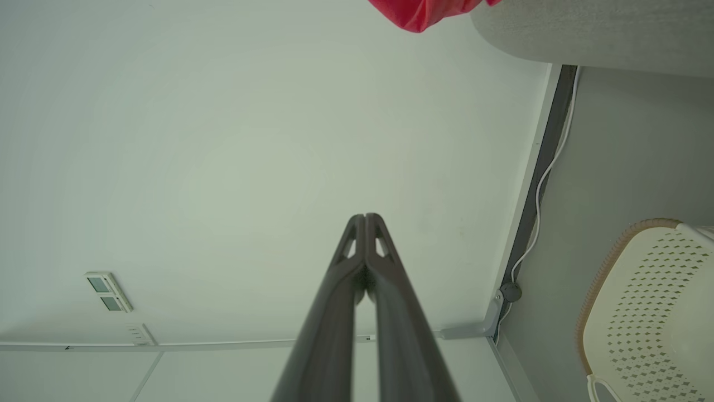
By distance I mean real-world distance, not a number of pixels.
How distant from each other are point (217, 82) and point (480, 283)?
852 millimetres

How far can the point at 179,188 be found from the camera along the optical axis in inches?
25.17

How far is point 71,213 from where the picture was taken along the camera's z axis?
25.76 inches

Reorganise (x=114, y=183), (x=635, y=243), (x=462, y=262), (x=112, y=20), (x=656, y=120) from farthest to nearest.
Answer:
(x=462, y=262)
(x=114, y=183)
(x=112, y=20)
(x=656, y=120)
(x=635, y=243)

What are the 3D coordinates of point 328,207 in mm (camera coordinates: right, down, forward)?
(-69, 20, 683)

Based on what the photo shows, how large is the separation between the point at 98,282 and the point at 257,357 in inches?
20.02

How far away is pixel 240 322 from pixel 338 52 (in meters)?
0.811

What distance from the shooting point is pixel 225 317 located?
0.844 meters

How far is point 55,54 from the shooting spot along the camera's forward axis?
49.2 cm

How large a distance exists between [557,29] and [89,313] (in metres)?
1.258

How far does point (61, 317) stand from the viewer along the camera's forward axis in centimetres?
82.2

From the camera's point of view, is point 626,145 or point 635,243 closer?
point 635,243

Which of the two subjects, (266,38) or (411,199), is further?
(411,199)

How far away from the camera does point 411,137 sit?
0.611 meters

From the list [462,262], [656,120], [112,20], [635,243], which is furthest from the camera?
[462,262]

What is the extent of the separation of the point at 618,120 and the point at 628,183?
111 mm

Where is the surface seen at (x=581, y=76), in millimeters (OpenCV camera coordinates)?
(448, -245, 533)

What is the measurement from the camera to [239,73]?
20.92 inches

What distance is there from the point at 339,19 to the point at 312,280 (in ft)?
2.094

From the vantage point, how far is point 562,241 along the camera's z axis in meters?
0.617

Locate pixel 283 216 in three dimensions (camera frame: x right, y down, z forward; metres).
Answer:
(-0.182, 0.043, 0.687)

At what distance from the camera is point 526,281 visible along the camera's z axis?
75.7 centimetres

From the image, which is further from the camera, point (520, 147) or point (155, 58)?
point (520, 147)
